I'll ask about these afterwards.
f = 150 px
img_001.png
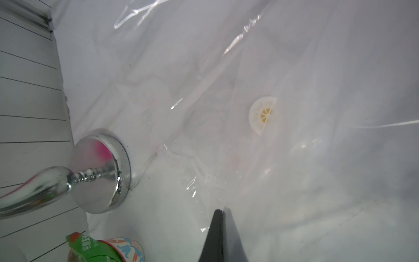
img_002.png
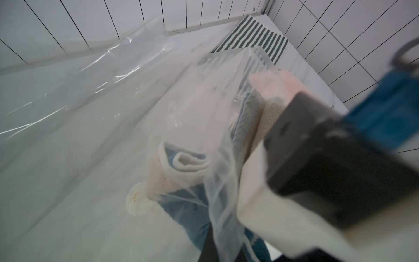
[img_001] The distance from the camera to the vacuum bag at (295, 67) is 20 centimeters.
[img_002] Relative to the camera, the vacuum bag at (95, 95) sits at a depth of 33 centimeters.
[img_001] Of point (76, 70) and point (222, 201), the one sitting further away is point (76, 70).
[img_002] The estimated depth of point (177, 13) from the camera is 43 centimeters.
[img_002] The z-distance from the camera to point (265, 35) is 55 centimeters.
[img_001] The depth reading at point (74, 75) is 31 centimeters.
